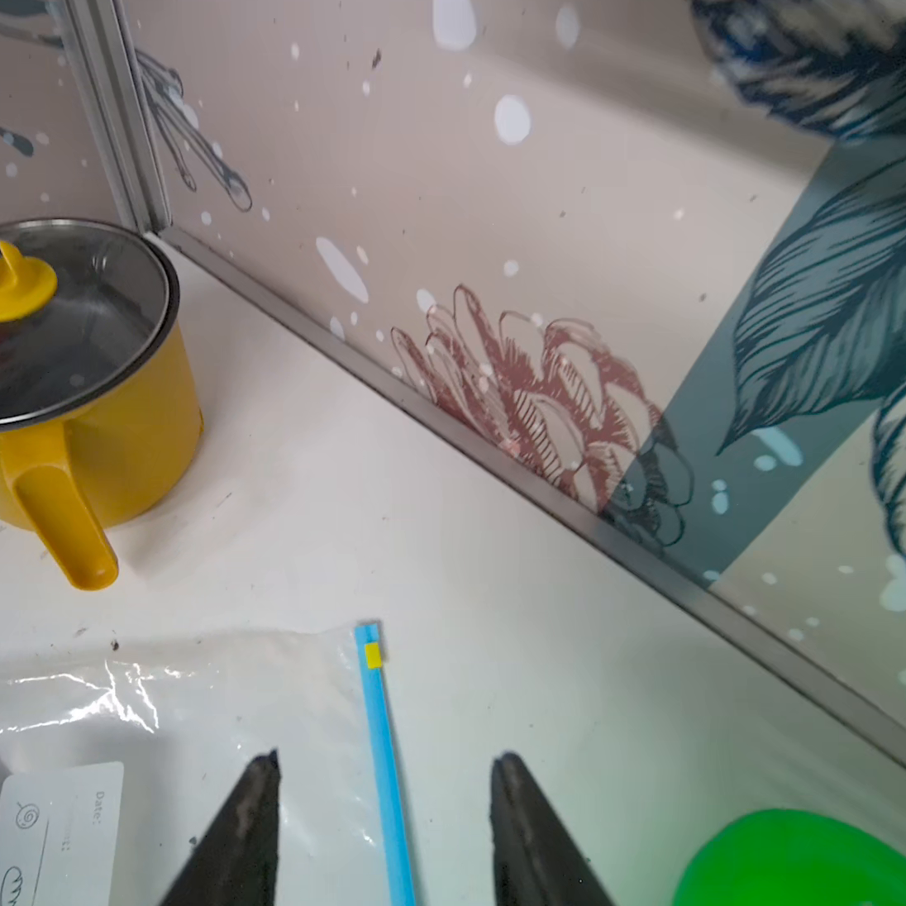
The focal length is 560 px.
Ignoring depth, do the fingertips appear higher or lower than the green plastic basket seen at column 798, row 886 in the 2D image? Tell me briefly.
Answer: The fingertips are higher in the 2D image.
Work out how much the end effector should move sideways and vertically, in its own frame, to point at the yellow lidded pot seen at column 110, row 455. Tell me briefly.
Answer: Move the gripper 6.4 inches left and 2.0 inches down.
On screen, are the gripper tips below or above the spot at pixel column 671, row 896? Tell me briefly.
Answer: In the frame, the gripper tips are above the spot at pixel column 671, row 896.
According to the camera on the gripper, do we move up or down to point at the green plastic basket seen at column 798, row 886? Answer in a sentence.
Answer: Head down to aim at the green plastic basket seen at column 798, row 886.
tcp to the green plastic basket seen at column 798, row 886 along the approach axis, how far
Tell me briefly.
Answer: About 2.7 inches.
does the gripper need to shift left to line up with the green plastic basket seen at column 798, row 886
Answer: nope
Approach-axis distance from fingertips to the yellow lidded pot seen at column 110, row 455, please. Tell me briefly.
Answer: Roughly 9.0 inches.
